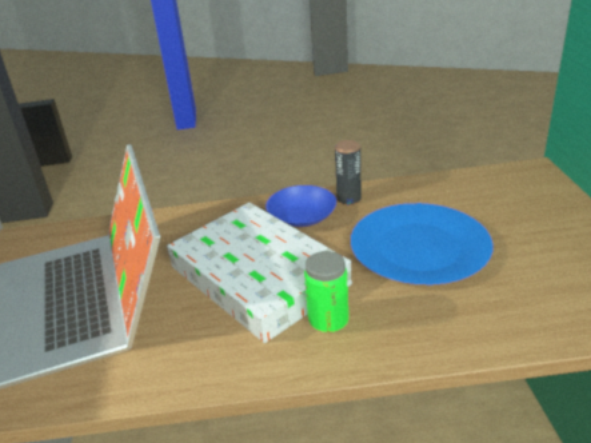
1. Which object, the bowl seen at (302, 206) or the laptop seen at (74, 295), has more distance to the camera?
bowl
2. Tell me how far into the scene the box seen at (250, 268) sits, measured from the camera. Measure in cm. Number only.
101.6
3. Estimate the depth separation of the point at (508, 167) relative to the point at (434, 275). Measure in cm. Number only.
30.6
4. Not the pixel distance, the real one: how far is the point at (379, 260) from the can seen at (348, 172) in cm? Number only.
22.0
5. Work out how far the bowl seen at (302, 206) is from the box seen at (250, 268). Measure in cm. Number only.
28.9
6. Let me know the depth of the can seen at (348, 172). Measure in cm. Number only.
120.9
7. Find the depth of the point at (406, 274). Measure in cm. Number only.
104.3
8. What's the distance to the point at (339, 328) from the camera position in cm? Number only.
94.7
